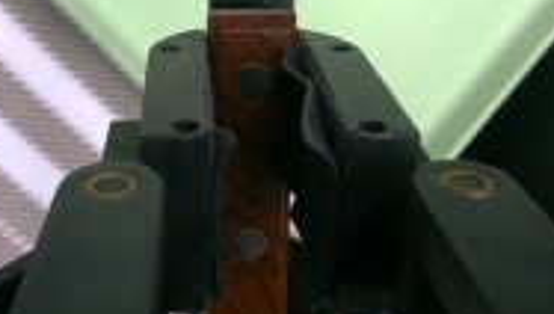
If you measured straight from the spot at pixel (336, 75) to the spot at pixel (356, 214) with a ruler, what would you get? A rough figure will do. I'd say 1 inch.
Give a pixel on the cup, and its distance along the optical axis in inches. No cup in view, so I can't say.
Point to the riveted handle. (250, 253)
